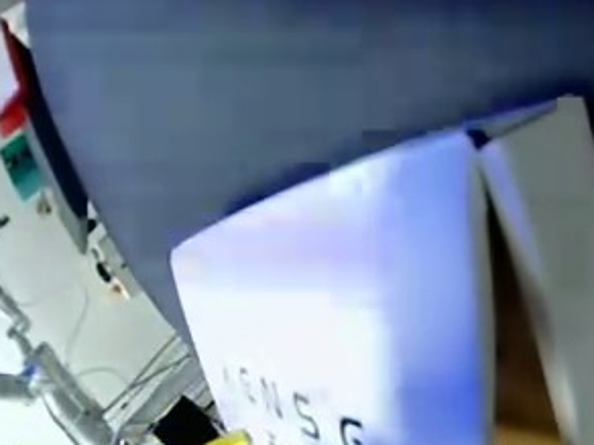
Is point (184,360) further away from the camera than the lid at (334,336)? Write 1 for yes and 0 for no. 1
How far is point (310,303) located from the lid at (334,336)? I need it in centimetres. approx 1.2 centimetres
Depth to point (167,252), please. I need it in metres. 0.411 metres from the camera.
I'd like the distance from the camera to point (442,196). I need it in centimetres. 6.5 centimetres.
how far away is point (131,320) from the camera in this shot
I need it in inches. Roughly 115.8 inches from the viewpoint.
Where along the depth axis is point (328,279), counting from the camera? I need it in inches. About 3.9 inches.
